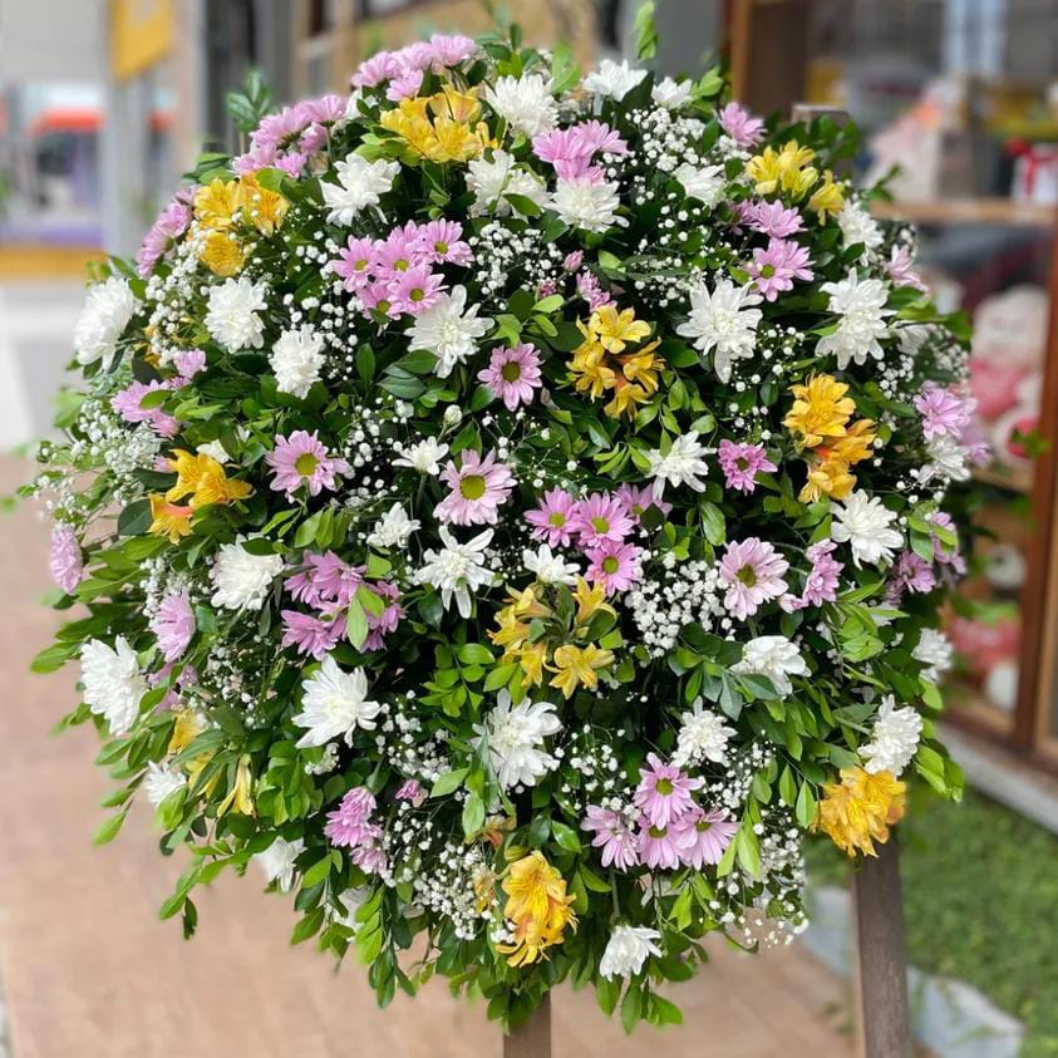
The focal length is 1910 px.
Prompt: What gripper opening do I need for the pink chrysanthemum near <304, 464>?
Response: Roughly 0.06 meters.

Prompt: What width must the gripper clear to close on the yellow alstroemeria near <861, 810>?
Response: Roughly 0.07 meters.

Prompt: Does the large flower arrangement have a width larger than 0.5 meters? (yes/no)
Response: Yes.

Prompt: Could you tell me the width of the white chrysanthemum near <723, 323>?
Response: Roughly 0.07 meters.

